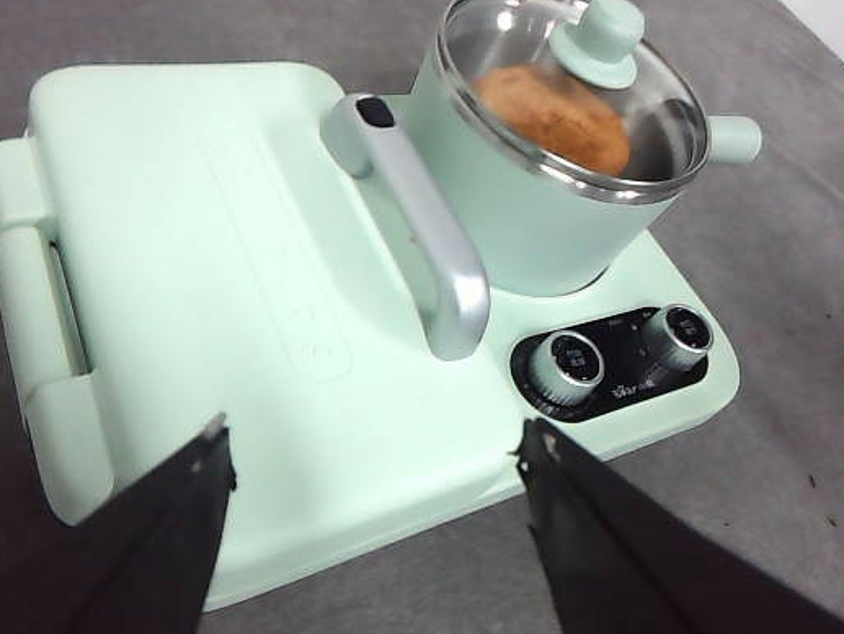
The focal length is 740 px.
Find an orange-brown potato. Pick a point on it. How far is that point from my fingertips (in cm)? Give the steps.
Where the fingertips would meet: at (385, 445), depth ≈ 12.3 cm
Orange-brown potato: at (550, 116), depth ≈ 38.5 cm
Forward = object depth - fingertip depth = 38.5 - 12.3 = 26.2 cm
Right of the fingertips ≈ 8.8 cm
Down from the fingertips ≈ -10.8 cm
Total distance = √(forward² + right² + down²) = √(26.2² + 8.8² + (-10.8)²) = 29.7 cm
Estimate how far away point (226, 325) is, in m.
0.30
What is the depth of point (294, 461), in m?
0.28
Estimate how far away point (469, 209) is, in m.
0.38
